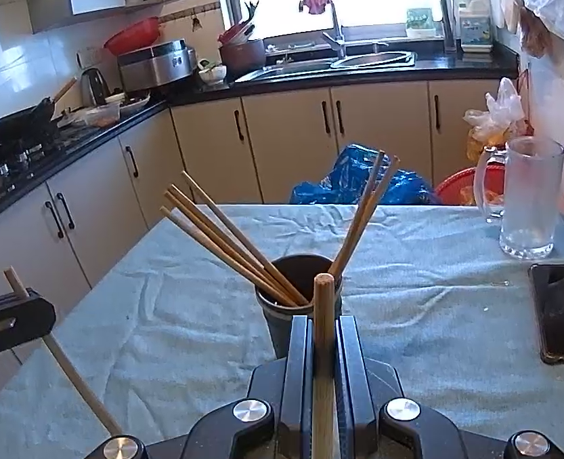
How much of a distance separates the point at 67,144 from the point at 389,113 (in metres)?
1.178

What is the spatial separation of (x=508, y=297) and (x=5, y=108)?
1859 mm

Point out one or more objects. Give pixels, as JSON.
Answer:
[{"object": "dark utensil cup", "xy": [291, 314]}, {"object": "glass mug", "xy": [530, 199]}]

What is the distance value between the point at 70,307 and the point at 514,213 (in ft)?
4.214

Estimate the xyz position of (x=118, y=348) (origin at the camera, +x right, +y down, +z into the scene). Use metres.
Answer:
(-0.207, 0.149, 0.481)

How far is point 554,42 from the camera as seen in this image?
2.584ft

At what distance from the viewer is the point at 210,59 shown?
6.859ft

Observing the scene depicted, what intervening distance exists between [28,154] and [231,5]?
1353 mm

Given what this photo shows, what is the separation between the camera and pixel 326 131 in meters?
1.567

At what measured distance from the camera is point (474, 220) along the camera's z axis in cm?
59.1

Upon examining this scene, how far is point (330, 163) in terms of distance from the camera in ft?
5.343

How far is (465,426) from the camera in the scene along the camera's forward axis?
1.026 feet

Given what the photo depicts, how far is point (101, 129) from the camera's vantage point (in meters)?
1.418

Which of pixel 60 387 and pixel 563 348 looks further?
pixel 60 387

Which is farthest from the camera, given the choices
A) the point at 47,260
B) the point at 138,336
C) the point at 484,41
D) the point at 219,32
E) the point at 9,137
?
the point at 219,32

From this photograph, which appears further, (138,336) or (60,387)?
(138,336)

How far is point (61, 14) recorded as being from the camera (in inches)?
55.82

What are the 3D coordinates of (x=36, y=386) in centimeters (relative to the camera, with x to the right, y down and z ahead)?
(-31.1, 19.6, 42.8)
